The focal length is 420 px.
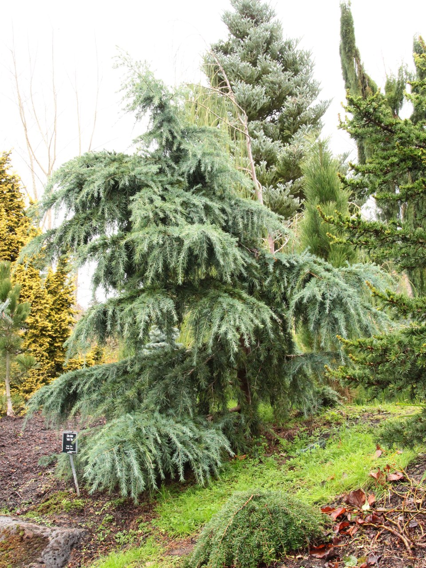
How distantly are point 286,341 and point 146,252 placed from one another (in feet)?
5.01

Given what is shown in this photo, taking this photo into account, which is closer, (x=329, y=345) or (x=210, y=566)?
(x=210, y=566)

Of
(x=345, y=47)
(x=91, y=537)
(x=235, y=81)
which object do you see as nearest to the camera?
(x=91, y=537)

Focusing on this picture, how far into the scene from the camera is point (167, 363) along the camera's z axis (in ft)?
12.0

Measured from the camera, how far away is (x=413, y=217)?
123 inches

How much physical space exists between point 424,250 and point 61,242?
281 cm

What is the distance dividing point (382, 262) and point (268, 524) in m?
3.78

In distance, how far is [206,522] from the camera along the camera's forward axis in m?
2.70

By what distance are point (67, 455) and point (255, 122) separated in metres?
8.33

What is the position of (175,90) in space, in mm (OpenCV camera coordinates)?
(-327, -1712, 3682)

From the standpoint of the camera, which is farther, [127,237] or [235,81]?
[235,81]

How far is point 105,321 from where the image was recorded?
10.8 feet

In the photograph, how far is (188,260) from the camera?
10.8 ft

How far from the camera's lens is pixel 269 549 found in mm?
1999

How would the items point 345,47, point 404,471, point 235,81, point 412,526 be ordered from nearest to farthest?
1. point 412,526
2. point 404,471
3. point 345,47
4. point 235,81

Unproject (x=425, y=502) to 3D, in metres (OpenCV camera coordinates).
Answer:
(1.09, 1.12, 2.14)

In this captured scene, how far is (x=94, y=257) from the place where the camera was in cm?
324

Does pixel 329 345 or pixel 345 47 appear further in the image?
pixel 345 47

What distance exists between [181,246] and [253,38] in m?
9.77

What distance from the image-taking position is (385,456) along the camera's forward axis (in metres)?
2.79

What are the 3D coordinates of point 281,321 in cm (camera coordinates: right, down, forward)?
(62, 34, 377)

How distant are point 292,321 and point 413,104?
187cm

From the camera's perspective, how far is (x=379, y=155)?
2.03 metres
